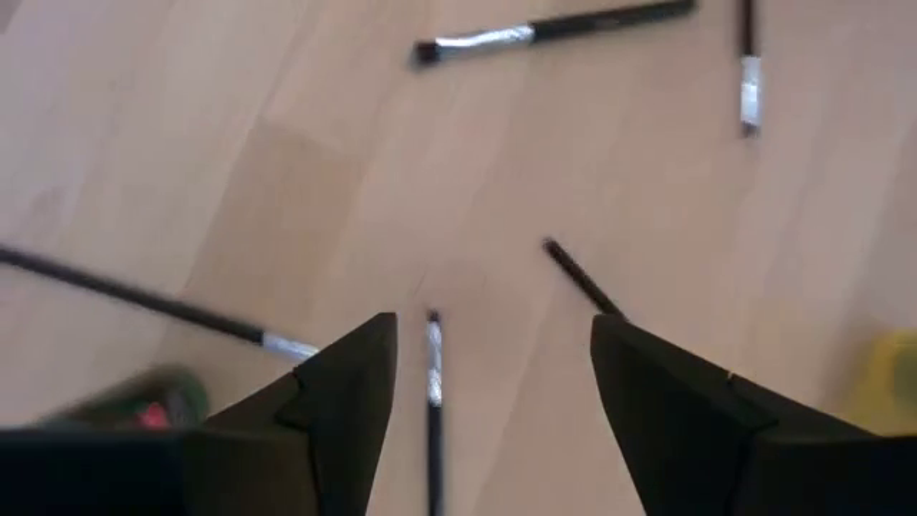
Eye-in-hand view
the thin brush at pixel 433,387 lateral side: left
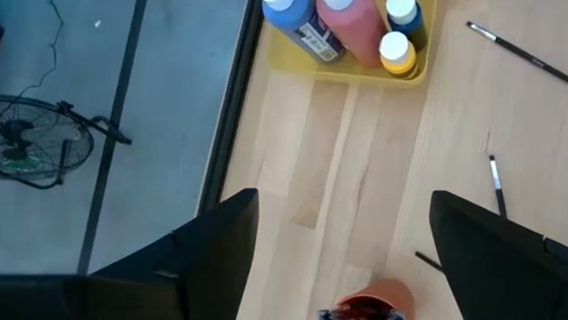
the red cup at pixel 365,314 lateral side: right
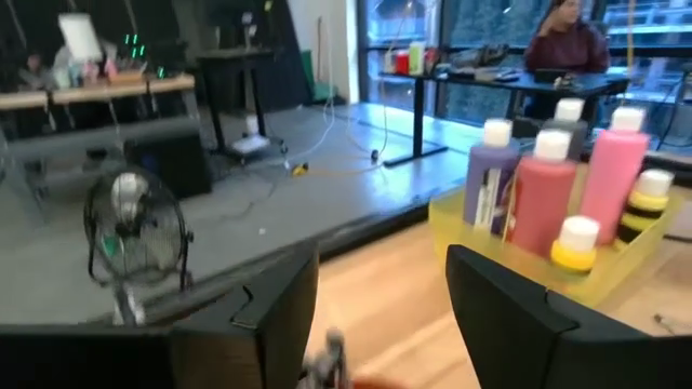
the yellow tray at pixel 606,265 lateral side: right
